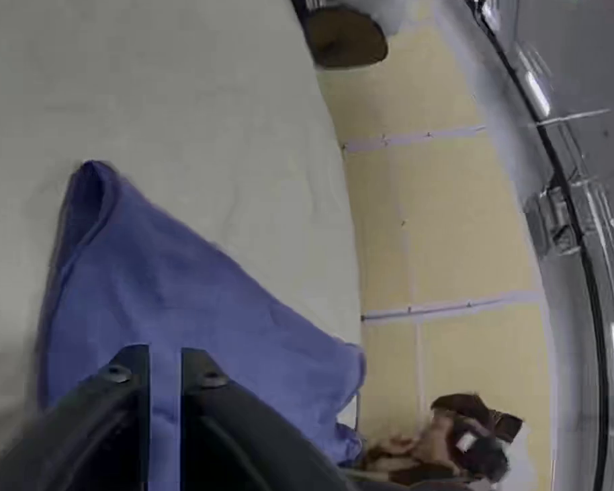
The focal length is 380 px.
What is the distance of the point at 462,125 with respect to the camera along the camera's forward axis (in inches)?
86.26

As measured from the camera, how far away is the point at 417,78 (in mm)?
2361

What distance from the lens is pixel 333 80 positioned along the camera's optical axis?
2466 millimetres

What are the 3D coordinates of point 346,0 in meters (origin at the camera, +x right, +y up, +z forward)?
(0.239, 1.019, 1.437)

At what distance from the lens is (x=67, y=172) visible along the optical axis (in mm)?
118

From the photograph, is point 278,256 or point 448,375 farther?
point 448,375

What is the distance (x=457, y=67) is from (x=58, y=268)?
2.764 meters

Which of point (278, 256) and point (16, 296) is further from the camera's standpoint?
point (278, 256)

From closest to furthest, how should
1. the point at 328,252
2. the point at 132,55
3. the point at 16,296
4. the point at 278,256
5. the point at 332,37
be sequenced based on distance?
the point at 16,296
the point at 132,55
the point at 278,256
the point at 328,252
the point at 332,37

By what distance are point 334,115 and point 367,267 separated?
998 mm

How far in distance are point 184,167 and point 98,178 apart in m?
0.092

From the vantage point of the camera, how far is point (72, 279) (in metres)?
0.110

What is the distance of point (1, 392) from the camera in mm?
84

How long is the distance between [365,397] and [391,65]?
2.027 m

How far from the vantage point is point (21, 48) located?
0.093 metres

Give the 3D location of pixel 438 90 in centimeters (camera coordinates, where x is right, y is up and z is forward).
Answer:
(90.2, 93.3, 230.3)

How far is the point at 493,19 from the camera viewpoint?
6.617 metres

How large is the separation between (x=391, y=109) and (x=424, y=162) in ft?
1.381

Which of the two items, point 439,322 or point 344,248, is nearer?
point 344,248

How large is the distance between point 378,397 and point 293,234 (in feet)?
4.996

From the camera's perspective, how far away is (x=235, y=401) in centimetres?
8.4

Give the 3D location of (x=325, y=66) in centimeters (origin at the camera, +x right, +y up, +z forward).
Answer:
(13.1, 85.8, 176.3)

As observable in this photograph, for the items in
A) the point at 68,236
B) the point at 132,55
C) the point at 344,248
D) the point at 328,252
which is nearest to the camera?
the point at 68,236
